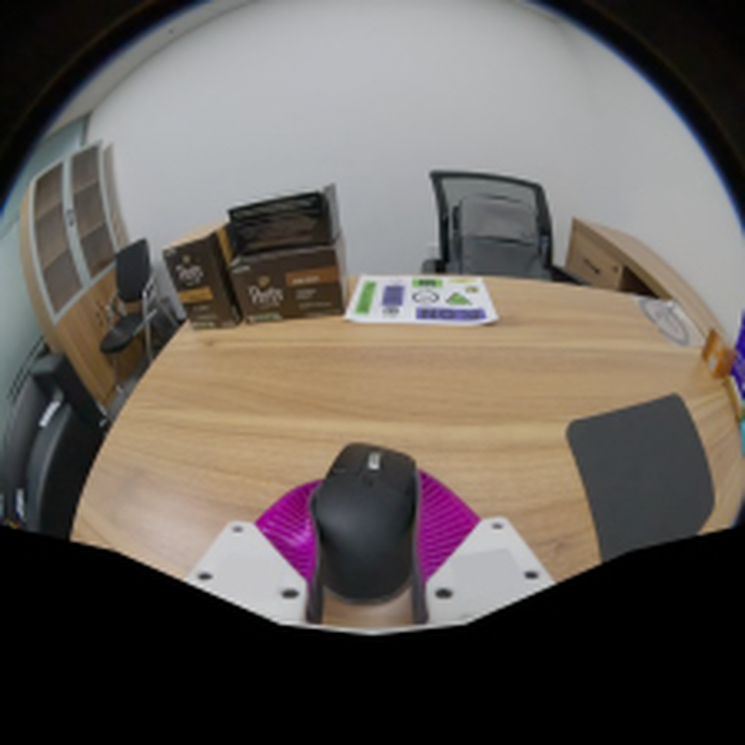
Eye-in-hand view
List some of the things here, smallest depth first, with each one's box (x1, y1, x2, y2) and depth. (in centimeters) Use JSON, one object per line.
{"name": "brown cardboard coffee box", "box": [163, 223, 243, 329], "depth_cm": 32.1}
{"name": "brown cardboard coffee box", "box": [229, 233, 346, 323], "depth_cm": 35.3}
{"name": "white sticker sheet", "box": [346, 276, 499, 326], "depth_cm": 39.9}
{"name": "black chair", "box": [422, 170, 585, 283], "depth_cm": 71.7}

